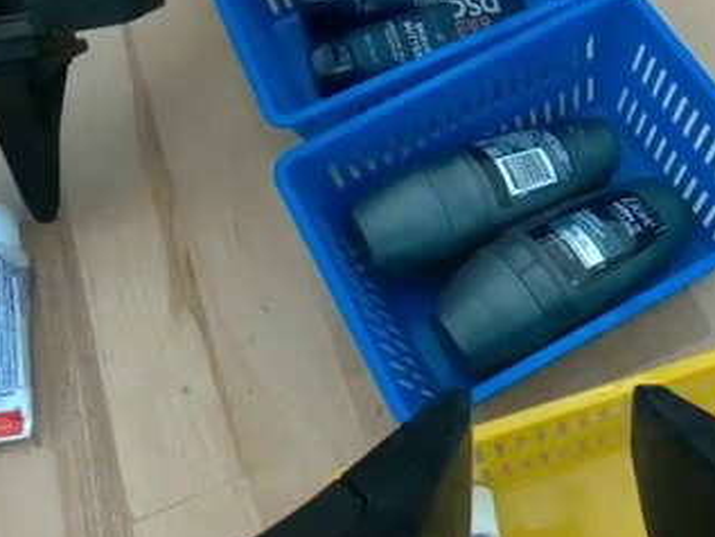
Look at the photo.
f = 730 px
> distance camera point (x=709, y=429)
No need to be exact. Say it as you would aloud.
eight centimetres
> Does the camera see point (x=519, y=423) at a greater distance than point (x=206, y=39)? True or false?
false
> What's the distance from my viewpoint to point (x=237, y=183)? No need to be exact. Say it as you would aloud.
thirty-four centimetres
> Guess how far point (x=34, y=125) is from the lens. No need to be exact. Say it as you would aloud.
thirty-two centimetres
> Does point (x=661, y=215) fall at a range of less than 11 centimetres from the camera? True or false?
false
